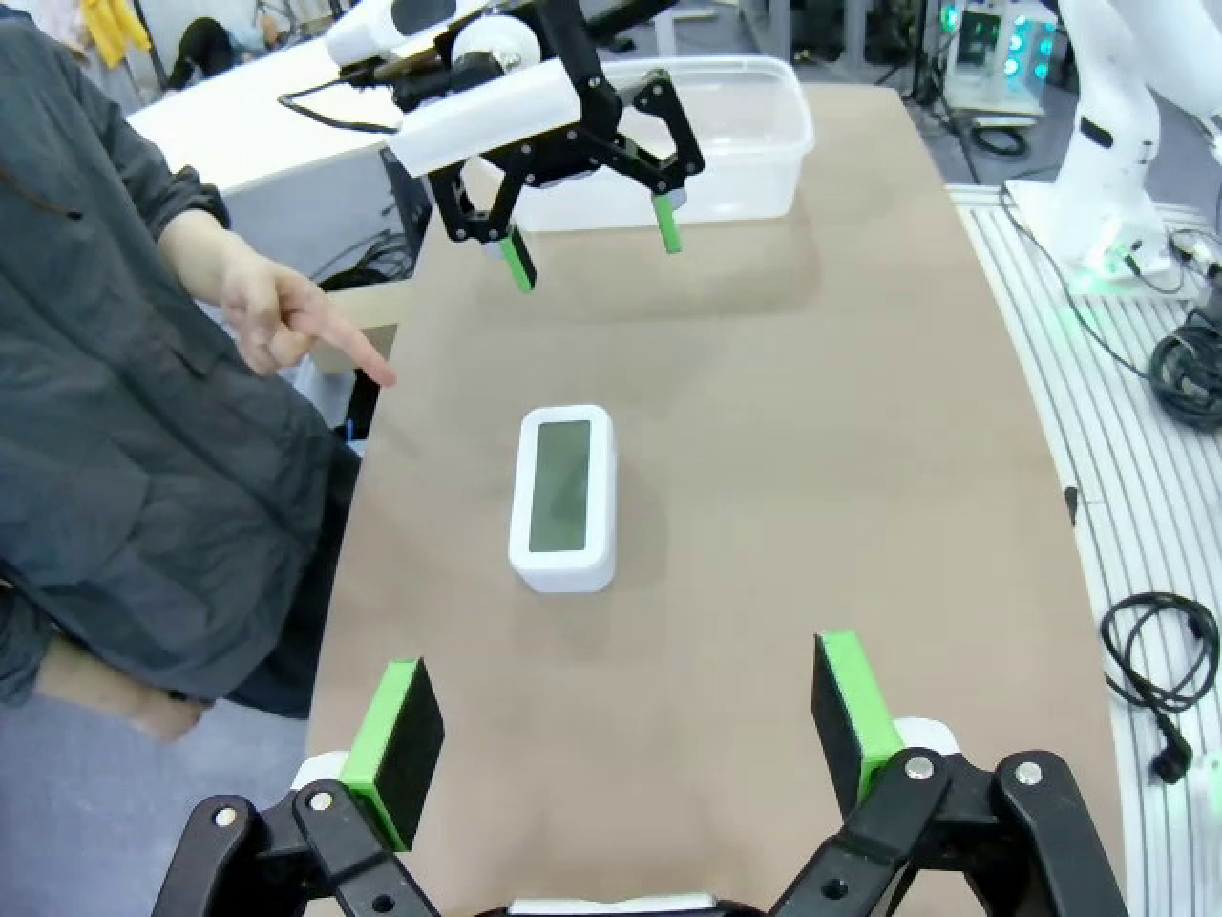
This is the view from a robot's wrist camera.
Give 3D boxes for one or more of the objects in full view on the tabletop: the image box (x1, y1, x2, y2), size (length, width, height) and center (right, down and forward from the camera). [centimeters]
white digital clock: [508, 405, 617, 592]; [13.8, 7.2, 4.8]; [-3.0, 3.4, 51.5] cm

